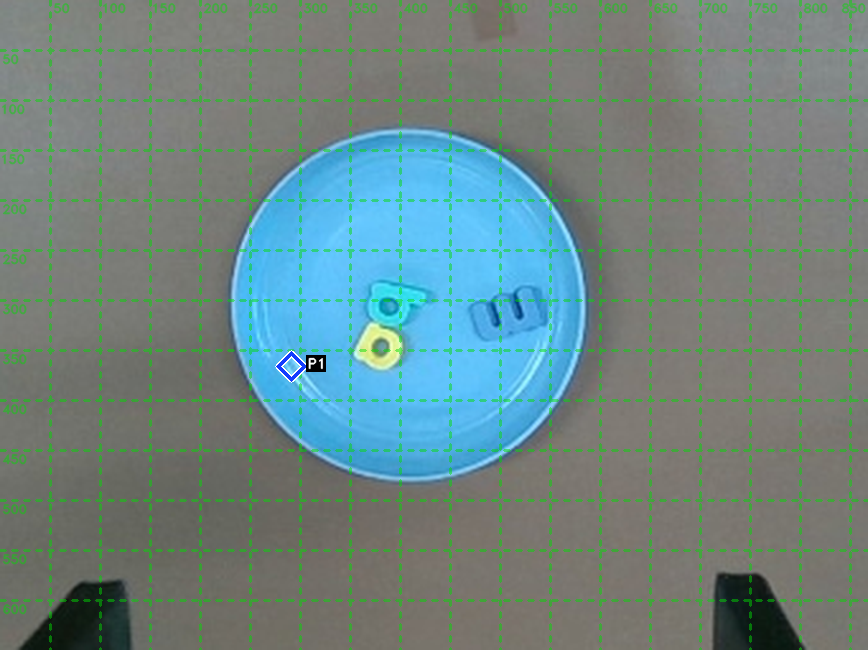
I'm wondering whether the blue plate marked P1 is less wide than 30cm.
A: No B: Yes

B

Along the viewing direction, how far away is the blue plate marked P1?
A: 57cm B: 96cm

A

